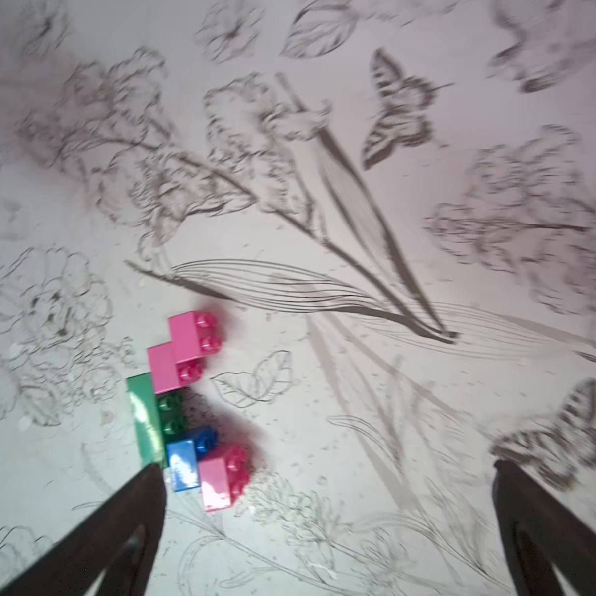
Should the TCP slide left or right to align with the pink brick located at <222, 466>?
left
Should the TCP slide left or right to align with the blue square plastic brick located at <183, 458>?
left
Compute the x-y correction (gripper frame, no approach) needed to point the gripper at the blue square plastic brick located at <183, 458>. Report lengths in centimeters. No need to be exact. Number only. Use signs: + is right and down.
-10, 11
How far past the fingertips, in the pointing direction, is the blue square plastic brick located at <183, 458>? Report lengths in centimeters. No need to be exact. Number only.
10
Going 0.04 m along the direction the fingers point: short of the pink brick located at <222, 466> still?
yes
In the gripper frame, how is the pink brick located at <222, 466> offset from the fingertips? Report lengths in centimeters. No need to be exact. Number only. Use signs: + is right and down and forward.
-7, 11, 9
